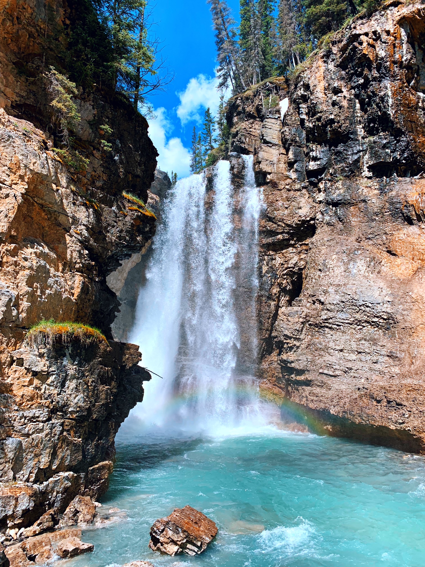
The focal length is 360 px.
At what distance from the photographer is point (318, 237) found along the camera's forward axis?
1961cm

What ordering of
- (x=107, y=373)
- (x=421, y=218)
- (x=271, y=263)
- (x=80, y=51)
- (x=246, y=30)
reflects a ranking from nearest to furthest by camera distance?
(x=107, y=373), (x=80, y=51), (x=421, y=218), (x=271, y=263), (x=246, y=30)

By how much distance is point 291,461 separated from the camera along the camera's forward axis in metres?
12.2

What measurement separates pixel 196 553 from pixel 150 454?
7.45 m

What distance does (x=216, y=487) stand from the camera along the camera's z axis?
10.2 metres

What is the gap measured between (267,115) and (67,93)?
17.6 metres

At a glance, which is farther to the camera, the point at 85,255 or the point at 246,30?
the point at 246,30

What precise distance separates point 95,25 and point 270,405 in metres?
18.7

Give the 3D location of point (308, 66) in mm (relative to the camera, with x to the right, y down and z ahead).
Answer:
(6222, -14007, 22969)

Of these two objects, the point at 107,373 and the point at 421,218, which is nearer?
the point at 107,373

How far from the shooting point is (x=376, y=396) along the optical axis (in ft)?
45.4

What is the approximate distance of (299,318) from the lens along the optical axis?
18.0 meters

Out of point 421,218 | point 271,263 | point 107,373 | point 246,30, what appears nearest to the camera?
point 107,373

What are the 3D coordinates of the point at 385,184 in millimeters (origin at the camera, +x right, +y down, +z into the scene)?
(8784, -5042, 18094)

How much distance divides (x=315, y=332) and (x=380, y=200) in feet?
24.4

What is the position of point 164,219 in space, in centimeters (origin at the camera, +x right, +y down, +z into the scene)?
(-353, -470, 2633)

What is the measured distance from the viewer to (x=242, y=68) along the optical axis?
36.6 meters

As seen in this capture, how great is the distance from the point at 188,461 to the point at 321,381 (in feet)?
22.9

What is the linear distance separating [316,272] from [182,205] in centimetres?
1177

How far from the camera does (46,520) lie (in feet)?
24.3

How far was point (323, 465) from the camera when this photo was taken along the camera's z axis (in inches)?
459

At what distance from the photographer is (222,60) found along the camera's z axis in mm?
37500
